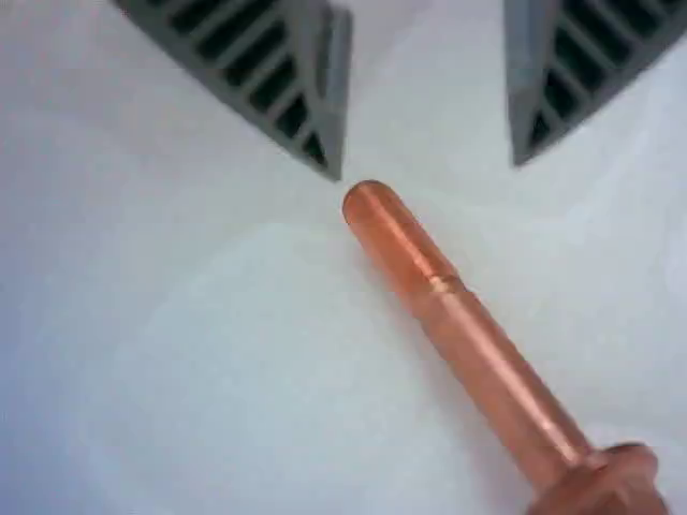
### Along the viewing direction, how far away is the surface at (x=46, y=71)? A rough figure will do.
The surface at (x=46, y=71) appears at a camera distance of 0.17 m.

### Estimate the true distance between the surface at (x=96, y=179) and the surface at (x=27, y=135). A rough figure will do.
The direct distance between the surface at (x=96, y=179) and the surface at (x=27, y=135) works out to 0.03 m.

### What's the depth to the surface at (x=89, y=189)? A rough figure will do.
Along the camera's viewing axis, the surface at (x=89, y=189) is 0.18 m out.

### what is distance between the surface at (x=76, y=129) and the surface at (x=46, y=71)
A rough figure will do.
In the real scene, the surface at (x=76, y=129) and the surface at (x=46, y=71) are separated by 0.02 m, point to point.

